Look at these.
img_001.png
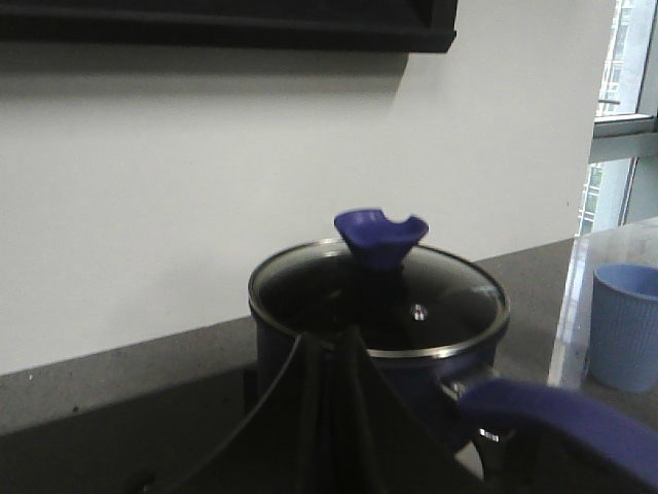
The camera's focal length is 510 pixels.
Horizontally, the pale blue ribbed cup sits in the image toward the right.
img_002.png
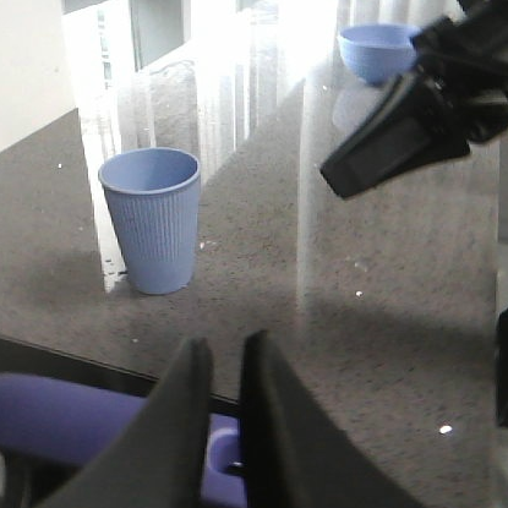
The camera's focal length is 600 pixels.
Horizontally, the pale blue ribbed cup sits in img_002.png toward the left.
